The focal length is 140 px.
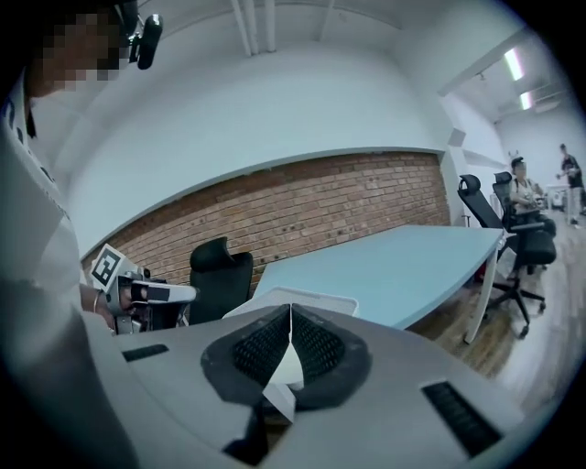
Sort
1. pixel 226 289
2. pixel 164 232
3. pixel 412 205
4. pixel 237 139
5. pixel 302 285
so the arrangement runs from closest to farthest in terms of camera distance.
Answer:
pixel 302 285, pixel 226 289, pixel 237 139, pixel 164 232, pixel 412 205

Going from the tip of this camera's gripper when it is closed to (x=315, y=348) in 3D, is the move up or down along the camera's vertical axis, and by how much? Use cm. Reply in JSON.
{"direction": "down", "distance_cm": 2.0}

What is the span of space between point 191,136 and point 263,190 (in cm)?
74.1

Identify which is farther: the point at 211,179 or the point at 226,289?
the point at 211,179

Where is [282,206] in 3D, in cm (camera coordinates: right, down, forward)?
(-7.4, -22.5, 100.9)

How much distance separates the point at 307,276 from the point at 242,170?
0.808 meters

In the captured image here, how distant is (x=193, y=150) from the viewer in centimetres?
80.7

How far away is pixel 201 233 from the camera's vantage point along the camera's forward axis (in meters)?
0.982

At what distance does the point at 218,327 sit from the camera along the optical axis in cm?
6.5

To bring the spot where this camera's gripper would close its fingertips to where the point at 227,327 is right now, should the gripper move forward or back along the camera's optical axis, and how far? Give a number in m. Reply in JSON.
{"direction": "back", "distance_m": 0.041}

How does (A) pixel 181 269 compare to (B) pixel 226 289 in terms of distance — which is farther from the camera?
(A) pixel 181 269

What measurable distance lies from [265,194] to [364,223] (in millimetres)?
825

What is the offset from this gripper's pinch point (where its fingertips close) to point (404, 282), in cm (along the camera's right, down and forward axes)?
(33.7, 8.2, 22.6)

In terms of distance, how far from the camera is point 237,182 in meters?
0.974

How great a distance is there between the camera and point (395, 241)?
71.9cm

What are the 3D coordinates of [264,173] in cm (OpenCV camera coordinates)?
(-21.4, -47.9, 98.2)

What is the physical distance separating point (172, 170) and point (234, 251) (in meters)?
0.810

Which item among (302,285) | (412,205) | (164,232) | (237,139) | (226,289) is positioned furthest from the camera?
(412,205)

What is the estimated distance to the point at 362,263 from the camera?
0.569 metres

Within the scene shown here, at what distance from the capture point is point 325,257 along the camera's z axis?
0.803 meters

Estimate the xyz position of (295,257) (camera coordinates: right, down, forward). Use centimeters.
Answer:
(2.1, 15.2, 98.6)

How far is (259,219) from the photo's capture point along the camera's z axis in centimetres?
100.5

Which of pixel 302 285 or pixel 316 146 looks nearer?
pixel 302 285

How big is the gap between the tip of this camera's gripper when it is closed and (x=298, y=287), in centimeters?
43.2

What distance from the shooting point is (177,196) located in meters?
0.866

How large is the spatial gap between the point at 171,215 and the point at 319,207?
1233 mm

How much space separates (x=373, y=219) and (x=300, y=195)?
636 mm
